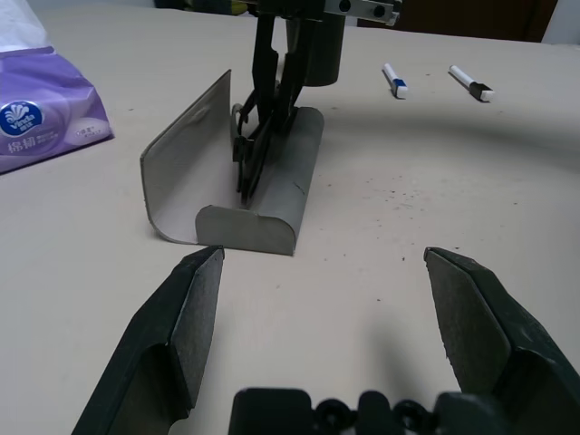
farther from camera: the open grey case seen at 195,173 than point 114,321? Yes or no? yes
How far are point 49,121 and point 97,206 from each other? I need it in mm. ~93 millimeters
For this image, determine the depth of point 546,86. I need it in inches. ~15.9 inches
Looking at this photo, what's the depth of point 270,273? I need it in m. ~0.185 meters
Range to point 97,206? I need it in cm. ~23.3 centimeters
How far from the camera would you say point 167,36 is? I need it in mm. ~634 millimeters
